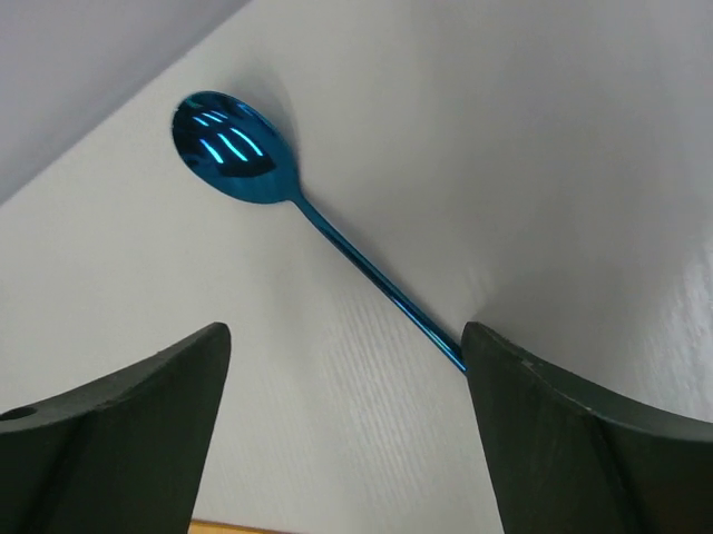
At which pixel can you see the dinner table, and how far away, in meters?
(524, 146), 0.132 meters

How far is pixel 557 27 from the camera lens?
4.76 inches

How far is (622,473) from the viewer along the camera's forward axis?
6.4 cm

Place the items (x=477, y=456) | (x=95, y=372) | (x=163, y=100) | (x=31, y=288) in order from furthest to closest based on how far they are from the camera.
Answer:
(x=31, y=288)
(x=95, y=372)
(x=163, y=100)
(x=477, y=456)

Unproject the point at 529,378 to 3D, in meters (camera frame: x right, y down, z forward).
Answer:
(0.039, 0.024, 0.097)

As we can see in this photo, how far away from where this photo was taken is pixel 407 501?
0.18 meters

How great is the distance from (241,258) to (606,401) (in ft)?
0.52

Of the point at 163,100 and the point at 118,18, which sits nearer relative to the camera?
the point at 118,18

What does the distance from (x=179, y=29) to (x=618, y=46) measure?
165mm

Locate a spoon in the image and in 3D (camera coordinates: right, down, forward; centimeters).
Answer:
(240, 150), at (-4.5, -4.6, 16.7)

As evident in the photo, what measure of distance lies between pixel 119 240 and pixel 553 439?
9.61 inches

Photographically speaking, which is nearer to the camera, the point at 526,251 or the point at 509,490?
the point at 509,490

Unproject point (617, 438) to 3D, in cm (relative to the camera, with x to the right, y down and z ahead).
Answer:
(3.9, 2.5, 6.5)

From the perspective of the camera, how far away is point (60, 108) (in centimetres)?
21.8

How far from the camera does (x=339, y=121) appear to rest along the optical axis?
0.16 meters

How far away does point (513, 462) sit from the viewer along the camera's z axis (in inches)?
4.18

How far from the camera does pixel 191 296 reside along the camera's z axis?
22.5 centimetres

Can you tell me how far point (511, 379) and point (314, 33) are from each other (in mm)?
137

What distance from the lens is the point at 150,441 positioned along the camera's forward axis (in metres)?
0.09
